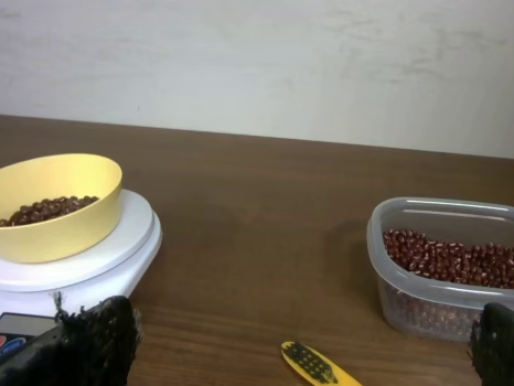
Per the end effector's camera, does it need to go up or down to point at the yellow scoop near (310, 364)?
Down.
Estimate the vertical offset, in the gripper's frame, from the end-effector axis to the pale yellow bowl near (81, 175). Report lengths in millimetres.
Down 66 mm.
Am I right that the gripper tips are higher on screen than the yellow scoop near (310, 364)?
Yes.
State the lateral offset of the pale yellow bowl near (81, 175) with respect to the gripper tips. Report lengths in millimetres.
Left 229 mm.
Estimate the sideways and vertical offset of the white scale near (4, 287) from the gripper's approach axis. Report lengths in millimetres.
Left 236 mm, down 113 mm.
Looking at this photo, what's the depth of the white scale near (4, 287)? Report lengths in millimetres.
Approx. 273 mm.
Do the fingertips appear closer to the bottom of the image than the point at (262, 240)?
Yes.
